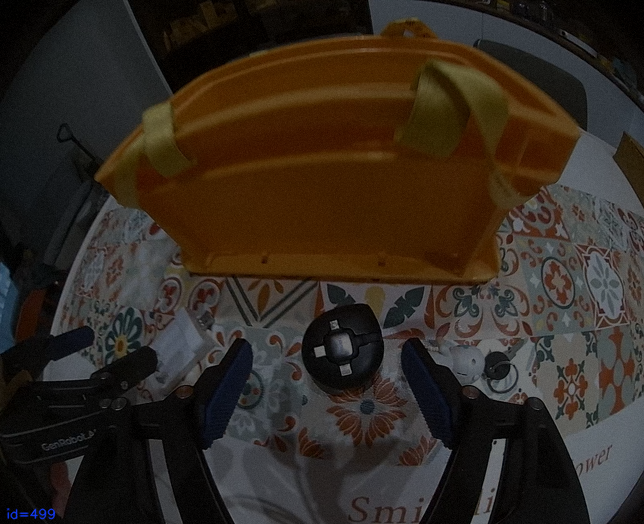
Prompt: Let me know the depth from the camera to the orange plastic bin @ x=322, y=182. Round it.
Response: around 11 centimeters

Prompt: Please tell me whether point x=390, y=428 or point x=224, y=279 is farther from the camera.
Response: point x=224, y=279

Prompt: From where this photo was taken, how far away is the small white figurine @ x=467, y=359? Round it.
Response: around 13 centimeters

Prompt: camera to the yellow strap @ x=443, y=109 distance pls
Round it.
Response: around 6 centimeters

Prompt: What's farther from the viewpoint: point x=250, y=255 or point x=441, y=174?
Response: point x=250, y=255

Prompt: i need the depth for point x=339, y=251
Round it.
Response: around 19 centimeters

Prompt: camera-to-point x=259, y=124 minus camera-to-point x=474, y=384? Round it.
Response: around -6 centimeters

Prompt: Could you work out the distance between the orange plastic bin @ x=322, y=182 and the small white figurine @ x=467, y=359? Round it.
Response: around 13 centimeters

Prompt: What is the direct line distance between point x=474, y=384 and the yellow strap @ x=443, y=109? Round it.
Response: around 17 centimeters

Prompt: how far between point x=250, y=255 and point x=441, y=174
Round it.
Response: around 16 centimeters

